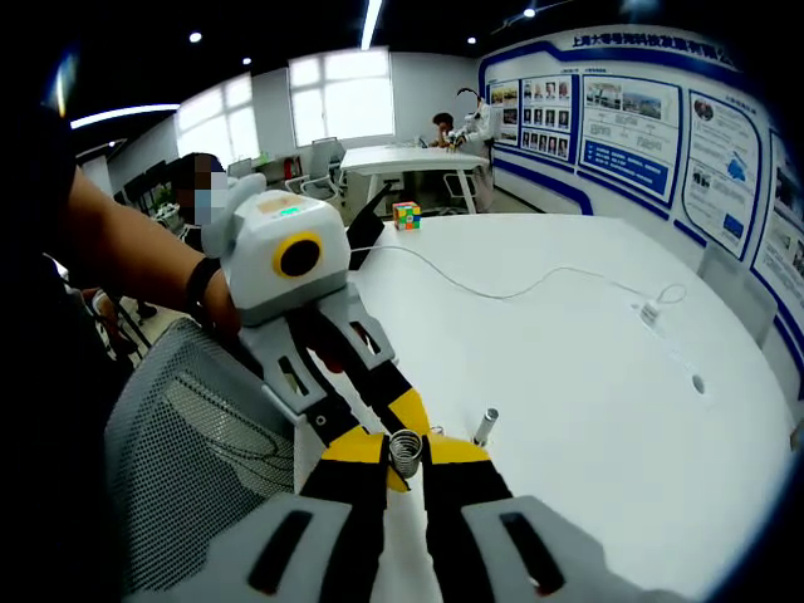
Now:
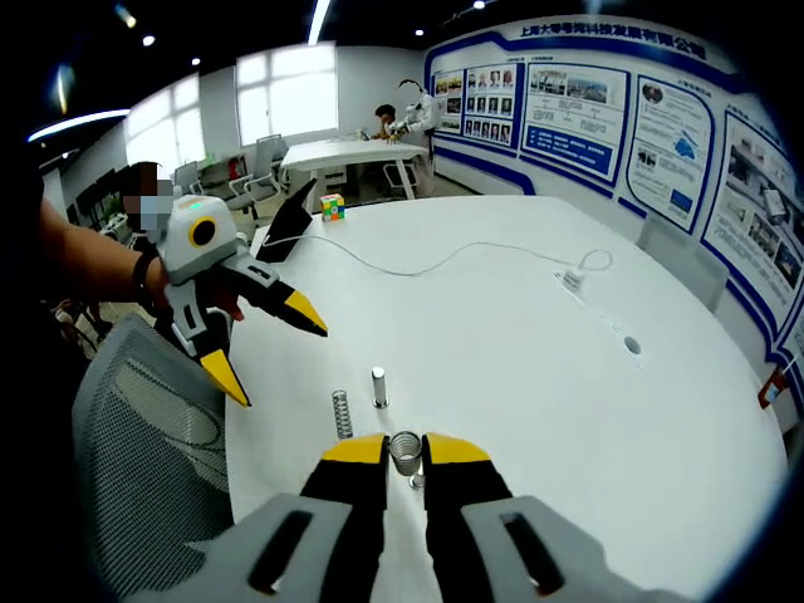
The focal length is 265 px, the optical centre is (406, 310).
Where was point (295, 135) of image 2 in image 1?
[352, 138]
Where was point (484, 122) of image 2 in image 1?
[541, 135]
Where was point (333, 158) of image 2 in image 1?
[392, 164]
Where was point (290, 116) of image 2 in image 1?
[346, 119]
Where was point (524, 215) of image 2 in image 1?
[602, 240]
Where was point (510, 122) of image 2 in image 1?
[568, 136]
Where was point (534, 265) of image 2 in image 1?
[614, 295]
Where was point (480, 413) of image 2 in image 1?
[573, 454]
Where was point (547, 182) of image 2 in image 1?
[604, 201]
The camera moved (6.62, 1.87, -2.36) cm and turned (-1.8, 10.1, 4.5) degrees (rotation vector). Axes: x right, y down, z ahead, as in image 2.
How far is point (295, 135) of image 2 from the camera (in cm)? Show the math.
In image 1: (352, 138)
Lens distortion: too large to triangulate
Depth by eye ~ 326.6 cm
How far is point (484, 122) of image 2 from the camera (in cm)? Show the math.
In image 1: (541, 135)
Lens distortion: too large to triangulate
Depth by eye ~ 259.2 cm
